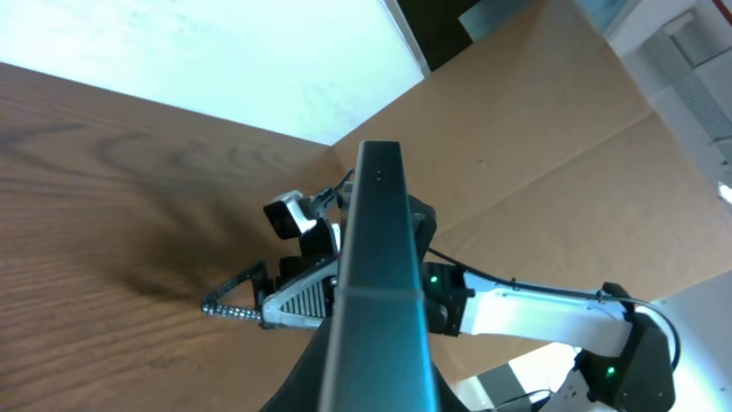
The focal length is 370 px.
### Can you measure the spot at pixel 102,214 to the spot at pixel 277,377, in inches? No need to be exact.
About 11in.

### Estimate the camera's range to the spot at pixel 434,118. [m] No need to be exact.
The spot at pixel 434,118 sits about 1.06m away.

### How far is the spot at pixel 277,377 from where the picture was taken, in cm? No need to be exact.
Approximately 47cm.

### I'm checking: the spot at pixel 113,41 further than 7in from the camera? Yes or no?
Yes

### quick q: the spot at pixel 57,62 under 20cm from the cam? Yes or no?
No

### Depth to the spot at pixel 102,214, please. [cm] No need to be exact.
Close to 38cm.

